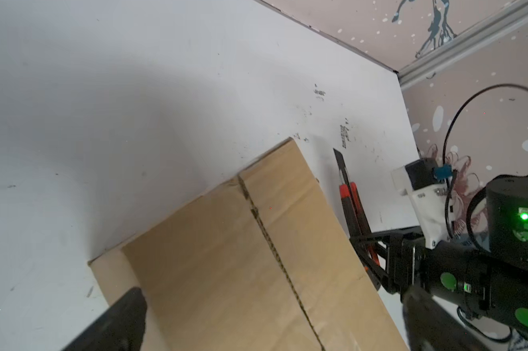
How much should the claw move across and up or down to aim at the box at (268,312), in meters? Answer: Left by 0.002 meters / down by 0.056 meters
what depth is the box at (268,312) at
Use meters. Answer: 0.147 meters
